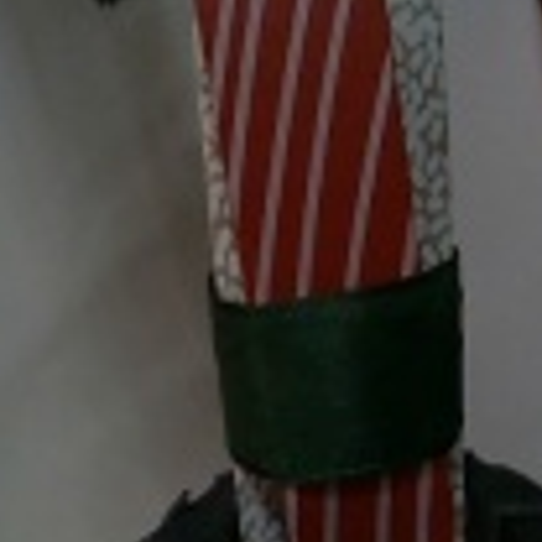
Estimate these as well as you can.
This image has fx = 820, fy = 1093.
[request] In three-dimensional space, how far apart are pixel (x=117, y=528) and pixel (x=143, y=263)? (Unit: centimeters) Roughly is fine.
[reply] ~8 cm
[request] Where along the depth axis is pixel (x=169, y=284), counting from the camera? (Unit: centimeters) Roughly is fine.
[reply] ~34 cm
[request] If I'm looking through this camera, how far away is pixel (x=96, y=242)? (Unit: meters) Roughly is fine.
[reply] ~0.36 m
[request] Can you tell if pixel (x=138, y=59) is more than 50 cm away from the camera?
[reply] no
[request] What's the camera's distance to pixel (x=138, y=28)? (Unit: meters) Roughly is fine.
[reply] ~0.37 m
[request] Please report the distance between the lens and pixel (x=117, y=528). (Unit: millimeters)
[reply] ~325 mm
